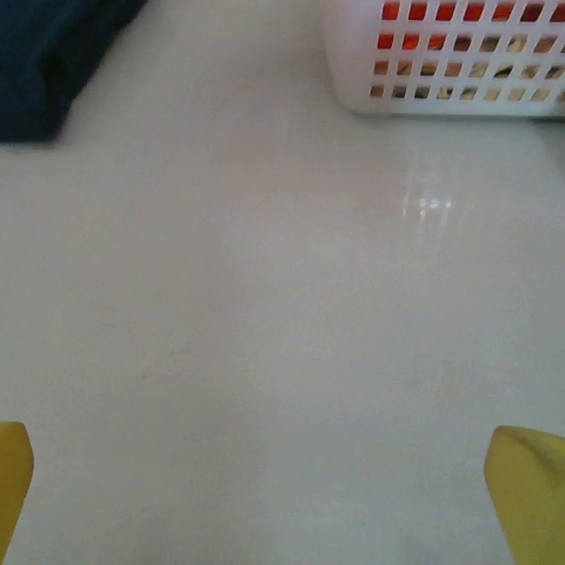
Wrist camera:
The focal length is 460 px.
am i left of the basket @ column 539, row 59
A: No B: Yes
B
Going 91 millimetres along the direction the fingers point: short of the basket @ column 539, row 59 still?
A: No B: Yes
B
